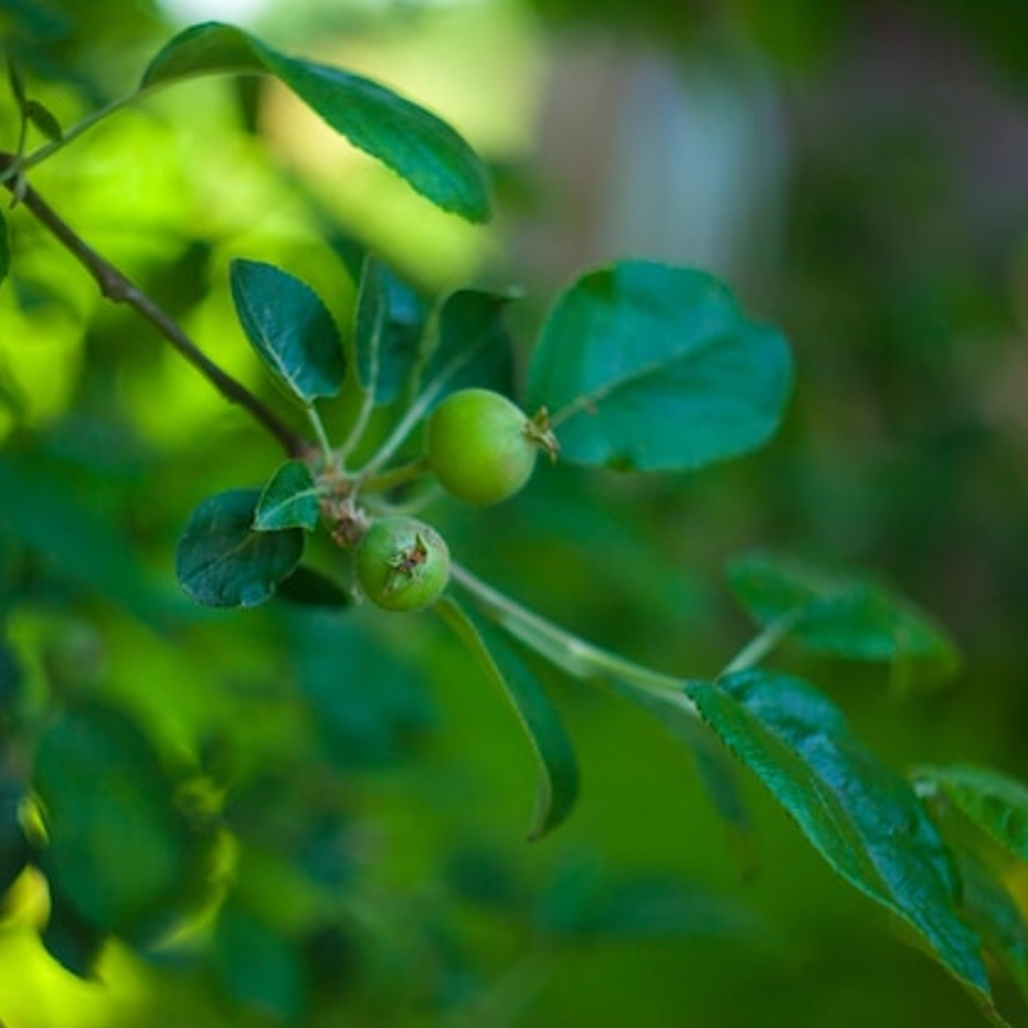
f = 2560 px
The green leaf at pixel (343, 112) has a depth from the camera of 49.5 centimetres.
In real life, the leaf stem at pixel (568, 644) is about 5.7 centimetres long.
The small unripe fruit at pixel (484, 444) is roughly 2.1 centimetres across.
At full length, the green leaf at pixel (343, 112) measures close to 6.7 centimetres.
The scene depth at the small unripe fruit at pixel (484, 444) is 49.0 centimetres.
